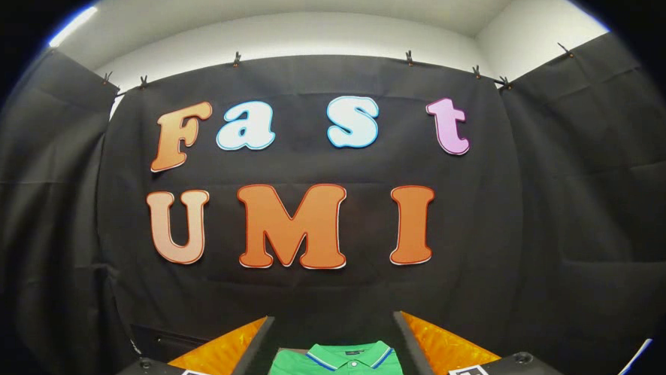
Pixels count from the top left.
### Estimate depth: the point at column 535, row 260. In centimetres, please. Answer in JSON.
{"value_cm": 73.0}

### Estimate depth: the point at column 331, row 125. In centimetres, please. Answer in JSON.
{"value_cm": 88.9}

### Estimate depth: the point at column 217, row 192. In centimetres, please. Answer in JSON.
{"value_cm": 82.9}

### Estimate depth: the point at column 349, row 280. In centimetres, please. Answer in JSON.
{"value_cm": 77.4}

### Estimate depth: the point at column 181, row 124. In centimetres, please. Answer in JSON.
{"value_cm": 89.5}

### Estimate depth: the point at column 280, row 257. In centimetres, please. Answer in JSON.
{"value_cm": 77.6}

